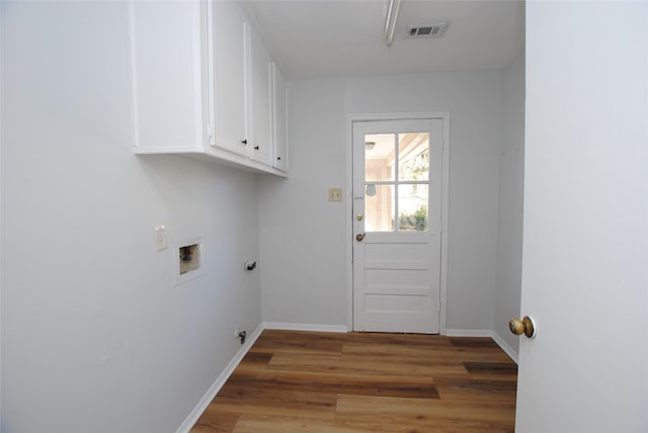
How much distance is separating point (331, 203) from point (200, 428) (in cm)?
188

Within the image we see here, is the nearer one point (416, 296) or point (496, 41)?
point (496, 41)

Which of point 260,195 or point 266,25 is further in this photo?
point 260,195

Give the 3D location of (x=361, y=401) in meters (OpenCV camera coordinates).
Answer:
(0.25, 1.20, 1.78)

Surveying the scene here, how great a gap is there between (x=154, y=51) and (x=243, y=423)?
197 cm

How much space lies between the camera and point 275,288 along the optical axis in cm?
276

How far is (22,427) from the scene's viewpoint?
2.68 ft

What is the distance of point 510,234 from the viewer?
2.27 metres

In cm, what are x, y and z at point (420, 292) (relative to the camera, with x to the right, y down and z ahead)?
(92, 73, 262)

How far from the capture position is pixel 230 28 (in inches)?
55.7

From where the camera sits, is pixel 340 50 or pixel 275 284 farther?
pixel 275 284

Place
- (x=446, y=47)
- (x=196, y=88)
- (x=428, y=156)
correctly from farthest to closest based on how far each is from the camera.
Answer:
(x=428, y=156) → (x=446, y=47) → (x=196, y=88)

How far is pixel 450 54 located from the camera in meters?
2.17

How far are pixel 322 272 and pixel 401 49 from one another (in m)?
2.01

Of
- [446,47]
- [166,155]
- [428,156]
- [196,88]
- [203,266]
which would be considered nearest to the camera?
[196,88]

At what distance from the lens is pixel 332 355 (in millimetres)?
2301

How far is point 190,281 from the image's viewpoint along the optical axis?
1.59 m

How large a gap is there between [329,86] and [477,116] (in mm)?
1365

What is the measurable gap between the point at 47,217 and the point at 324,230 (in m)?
2.01

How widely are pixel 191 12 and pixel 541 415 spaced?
5.96 ft

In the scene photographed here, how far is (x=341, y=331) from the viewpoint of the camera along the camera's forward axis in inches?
106

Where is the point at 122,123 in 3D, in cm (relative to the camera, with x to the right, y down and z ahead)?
(-82, -38, 112)

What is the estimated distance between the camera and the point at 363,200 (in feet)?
8.56
